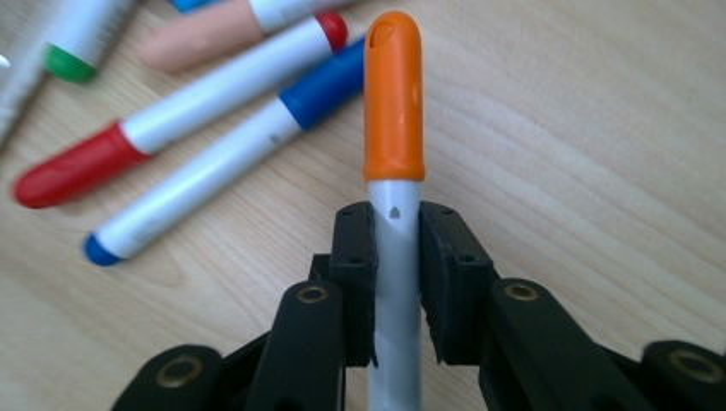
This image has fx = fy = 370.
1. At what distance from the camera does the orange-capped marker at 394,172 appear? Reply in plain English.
From the look of it, the orange-capped marker at 394,172 is 9.4 centimetres from the camera.
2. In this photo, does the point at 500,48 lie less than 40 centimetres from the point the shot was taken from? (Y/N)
Y
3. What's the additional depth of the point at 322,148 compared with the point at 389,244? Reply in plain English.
The front-to-back separation from the point at 389,244 back to the point at 322,148 is 5.2 centimetres.
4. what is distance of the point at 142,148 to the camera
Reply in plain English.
The camera sees the point at 142,148 at a depth of 13.9 centimetres.
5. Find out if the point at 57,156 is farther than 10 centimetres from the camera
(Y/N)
Y
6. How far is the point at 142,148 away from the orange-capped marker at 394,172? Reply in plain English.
The segment joining the point at 142,148 and the orange-capped marker at 394,172 has a length of 10.1 centimetres.
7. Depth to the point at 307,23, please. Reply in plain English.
The point at 307,23 lies at roughly 13.9 centimetres from the camera.
